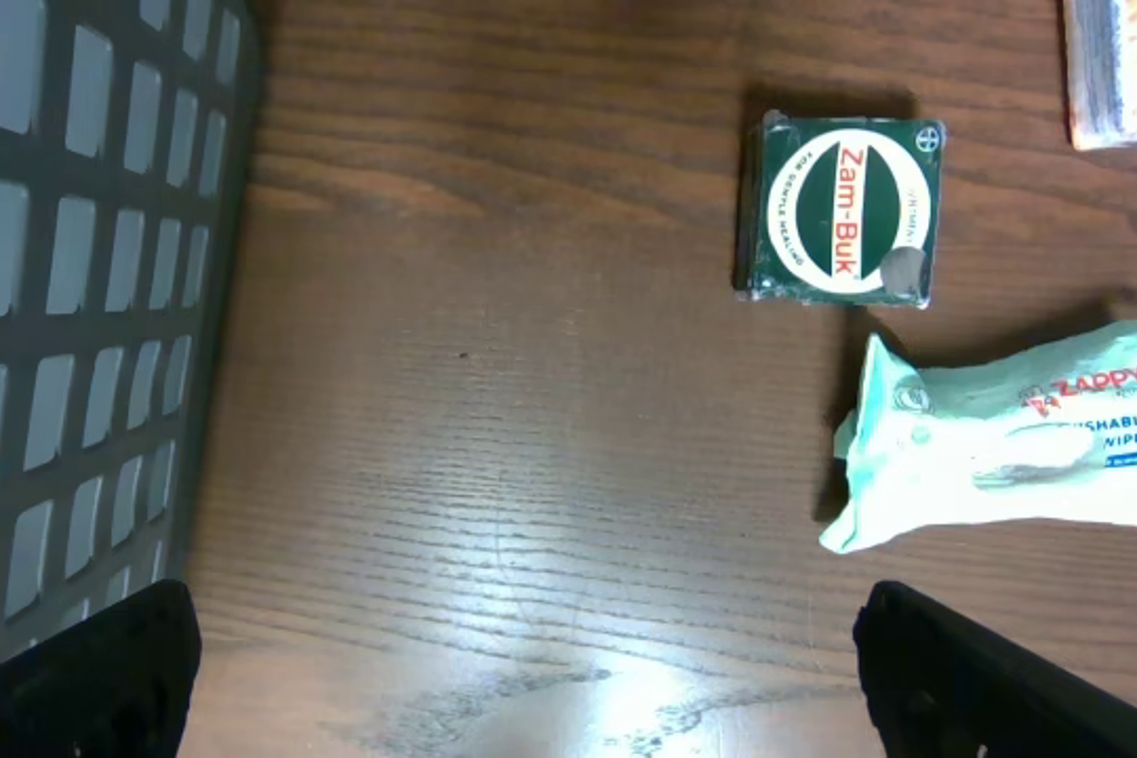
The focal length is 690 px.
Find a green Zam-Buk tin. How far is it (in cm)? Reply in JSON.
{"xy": [841, 186], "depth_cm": 23.1}
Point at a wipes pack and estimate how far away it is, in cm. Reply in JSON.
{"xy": [1032, 434], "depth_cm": 22.4}
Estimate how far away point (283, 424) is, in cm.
27.9
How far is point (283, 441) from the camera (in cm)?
28.0
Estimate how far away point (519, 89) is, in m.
0.259
